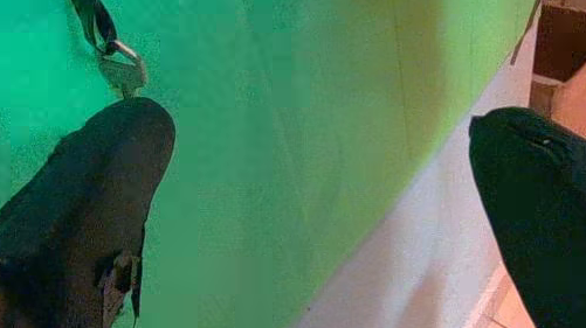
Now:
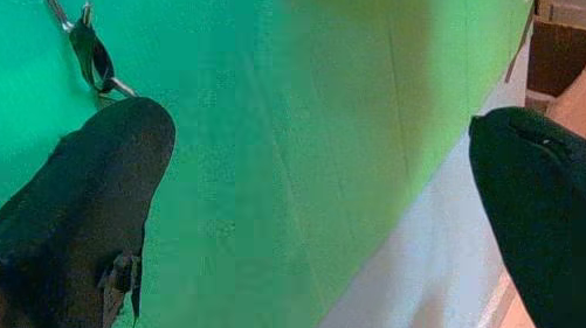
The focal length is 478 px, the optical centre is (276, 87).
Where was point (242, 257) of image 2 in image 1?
[241, 226]
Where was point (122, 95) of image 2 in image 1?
[124, 57]
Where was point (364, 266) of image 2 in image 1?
[362, 242]
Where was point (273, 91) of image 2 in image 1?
[273, 64]
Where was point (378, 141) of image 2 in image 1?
[379, 119]
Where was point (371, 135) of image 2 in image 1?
[372, 113]
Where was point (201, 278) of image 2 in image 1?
[200, 245]
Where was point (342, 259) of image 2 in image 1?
[340, 234]
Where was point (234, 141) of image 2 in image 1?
[234, 112]
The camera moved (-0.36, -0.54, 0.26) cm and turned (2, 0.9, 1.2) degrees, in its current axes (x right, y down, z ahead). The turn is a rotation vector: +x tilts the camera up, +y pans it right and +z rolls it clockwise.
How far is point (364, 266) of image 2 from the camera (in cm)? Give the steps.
Same point in image 1: (362, 242)
Lens distortion: small
With the camera's turn undone = (362, 242) rotated by (-2, -0.9, -1.2) degrees = (359, 258)
Shift in y = 258 - 266 = -8 px, too small to triangulate
Estimated depth ≈ 38.7 cm
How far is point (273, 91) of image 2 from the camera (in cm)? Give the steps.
Same point in image 1: (273, 64)
Lens distortion: small
With the camera's turn undone = (273, 64) rotated by (-2, -0.9, -1.2) degrees = (265, 81)
Shift in y = 81 - 91 = -10 px
Pixels from centre = 81 - 87 = -6 px
Depth = (focal length * move down - pixels from centre * move ahead) / shift = (478 * (-0.54) - (-6) * 0.26) / (-10) = (-258.12 - (-1.56)) / (-10) = -256.56 / (-10) = 25.7 cm
